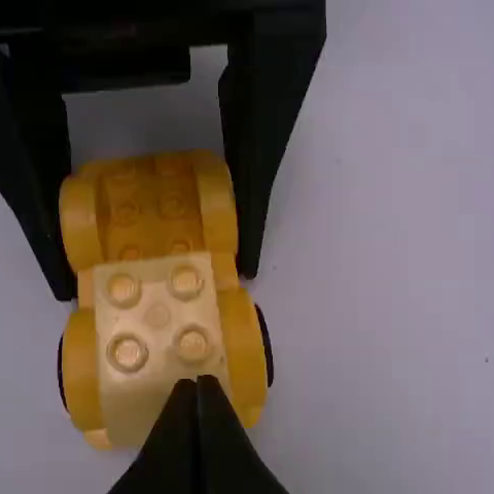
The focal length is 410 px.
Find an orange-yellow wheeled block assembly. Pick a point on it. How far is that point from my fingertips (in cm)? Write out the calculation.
Where the fingertips would meet: at (198, 399), depth ≈ 9.5 cm
Orange-yellow wheeled block assembly: at (166, 314), depth ≈ 10.7 cm
Forward = object depth − fingertip depth = 10.7 − 9.5 = 1.2 cm
Right of the fingertips ≈ -0.8 cm
Down from the fingertips ≈ -1.8 cm
Distance = √(forward² + right² + down²) = √(1.2² + (-0.8)² + (-1.8)²) = 2.3 cm
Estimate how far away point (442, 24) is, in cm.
19.9
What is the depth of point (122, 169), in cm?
13.7
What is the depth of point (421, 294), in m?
0.148
